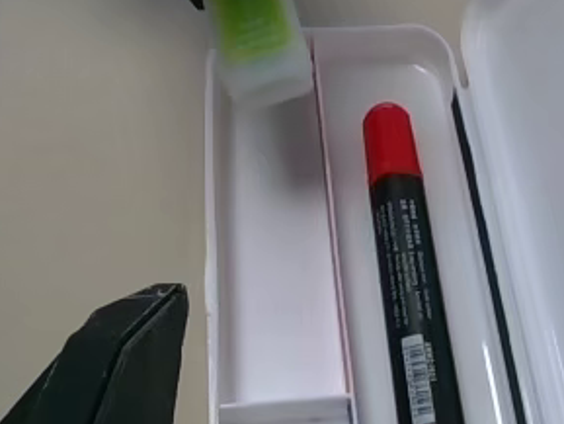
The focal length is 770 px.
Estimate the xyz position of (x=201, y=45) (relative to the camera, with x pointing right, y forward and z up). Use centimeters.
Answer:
(-2.8, 28.7, 6.0)

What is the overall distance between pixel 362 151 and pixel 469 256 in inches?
2.04

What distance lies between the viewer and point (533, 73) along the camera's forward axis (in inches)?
9.45

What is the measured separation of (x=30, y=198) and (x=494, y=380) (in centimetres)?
15.4

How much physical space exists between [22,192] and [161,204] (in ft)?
0.144

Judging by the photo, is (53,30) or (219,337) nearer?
(219,337)

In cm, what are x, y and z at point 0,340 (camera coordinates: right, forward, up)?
(-8.0, 22.6, -3.7)

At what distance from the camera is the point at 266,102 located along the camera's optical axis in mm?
226

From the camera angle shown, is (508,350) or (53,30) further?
(53,30)

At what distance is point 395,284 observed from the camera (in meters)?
0.223

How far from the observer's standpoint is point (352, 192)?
0.251 m

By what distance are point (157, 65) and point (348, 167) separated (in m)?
0.080

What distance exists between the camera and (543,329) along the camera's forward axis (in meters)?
0.215

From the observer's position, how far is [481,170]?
24.8 cm

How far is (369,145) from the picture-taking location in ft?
0.833

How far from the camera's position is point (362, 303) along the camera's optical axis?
0.229m

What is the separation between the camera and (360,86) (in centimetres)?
27.4

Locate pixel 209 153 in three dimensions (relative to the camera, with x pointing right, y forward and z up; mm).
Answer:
(-23, 255, 19)

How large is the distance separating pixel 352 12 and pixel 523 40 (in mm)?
74

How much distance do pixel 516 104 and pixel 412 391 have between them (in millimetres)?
102
